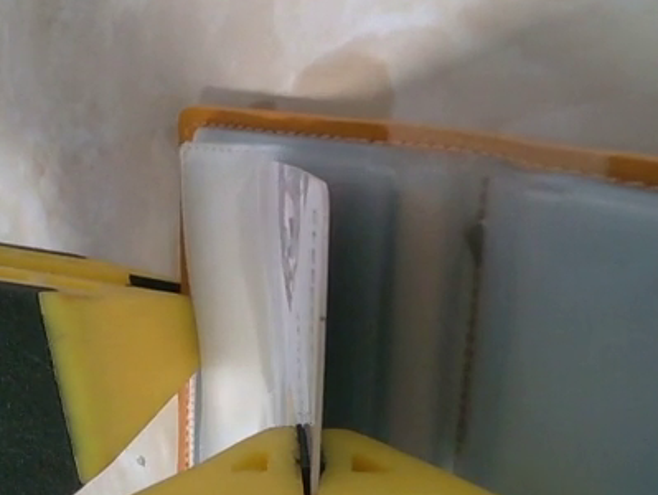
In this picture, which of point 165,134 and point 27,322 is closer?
point 27,322

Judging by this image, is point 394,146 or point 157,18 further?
point 157,18

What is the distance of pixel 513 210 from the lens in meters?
0.097

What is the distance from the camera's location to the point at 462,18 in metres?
0.098

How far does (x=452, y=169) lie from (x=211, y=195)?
57 mm

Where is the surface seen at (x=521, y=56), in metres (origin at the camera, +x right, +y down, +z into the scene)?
(0.028, -0.027, 0.093)

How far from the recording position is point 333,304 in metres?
0.125

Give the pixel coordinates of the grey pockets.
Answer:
(640, 345)

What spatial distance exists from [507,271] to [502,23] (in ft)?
0.120

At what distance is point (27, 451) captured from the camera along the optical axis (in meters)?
0.112

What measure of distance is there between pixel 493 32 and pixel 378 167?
0.030m

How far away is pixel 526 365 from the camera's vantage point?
3.90 inches

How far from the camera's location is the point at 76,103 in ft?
0.663

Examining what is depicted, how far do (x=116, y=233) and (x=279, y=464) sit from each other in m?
0.130

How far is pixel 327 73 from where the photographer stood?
12.1cm

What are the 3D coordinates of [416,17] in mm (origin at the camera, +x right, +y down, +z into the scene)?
(14, -38, 105)

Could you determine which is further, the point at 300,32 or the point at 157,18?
the point at 157,18

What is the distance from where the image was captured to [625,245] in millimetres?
86

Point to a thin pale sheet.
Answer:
[297,296]
